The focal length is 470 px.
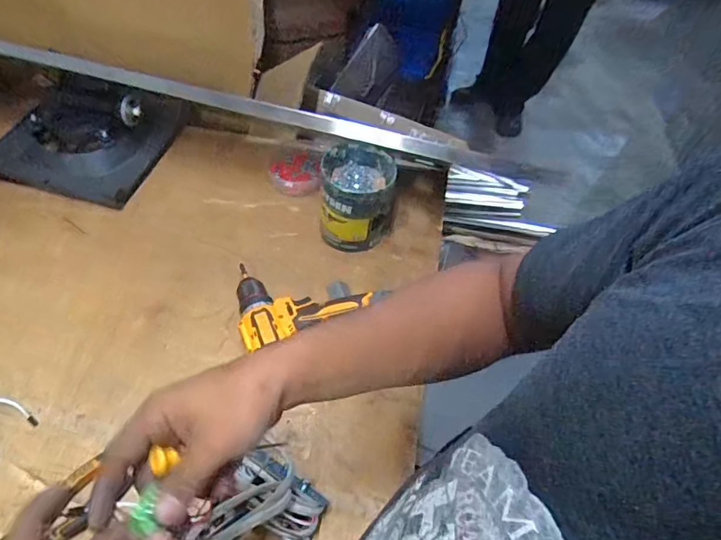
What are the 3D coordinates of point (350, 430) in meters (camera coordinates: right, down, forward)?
(-0.014, 0.200, 0.576)

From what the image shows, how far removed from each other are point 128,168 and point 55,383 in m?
0.38

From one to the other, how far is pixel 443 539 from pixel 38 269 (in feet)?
2.22

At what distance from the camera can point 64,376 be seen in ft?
1.87

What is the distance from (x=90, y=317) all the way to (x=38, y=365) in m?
0.09

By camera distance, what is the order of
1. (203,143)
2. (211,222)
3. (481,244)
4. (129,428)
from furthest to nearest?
(481,244) → (203,143) → (211,222) → (129,428)

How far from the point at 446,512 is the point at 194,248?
575 mm

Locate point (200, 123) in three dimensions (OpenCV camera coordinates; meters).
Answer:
(-0.315, -0.287, 0.905)

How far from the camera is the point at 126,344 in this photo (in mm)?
605

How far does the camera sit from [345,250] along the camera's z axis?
2.466ft

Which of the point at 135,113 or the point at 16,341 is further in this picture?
the point at 135,113

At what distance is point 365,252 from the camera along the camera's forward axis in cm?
74.9

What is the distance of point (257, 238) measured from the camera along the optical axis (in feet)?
2.45

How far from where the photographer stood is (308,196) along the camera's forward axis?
0.82 metres

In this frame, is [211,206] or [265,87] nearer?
[211,206]

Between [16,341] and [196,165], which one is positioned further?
[196,165]

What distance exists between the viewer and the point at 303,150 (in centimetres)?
88.3

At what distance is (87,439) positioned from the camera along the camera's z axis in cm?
53.0

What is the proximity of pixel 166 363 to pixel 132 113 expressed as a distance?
0.45 metres

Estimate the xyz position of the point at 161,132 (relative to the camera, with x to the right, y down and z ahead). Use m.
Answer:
(-0.352, -0.242, 0.804)

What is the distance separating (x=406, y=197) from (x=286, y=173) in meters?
0.21

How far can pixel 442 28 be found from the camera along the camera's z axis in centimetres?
266.4

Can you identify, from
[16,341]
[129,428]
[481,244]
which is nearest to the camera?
[129,428]
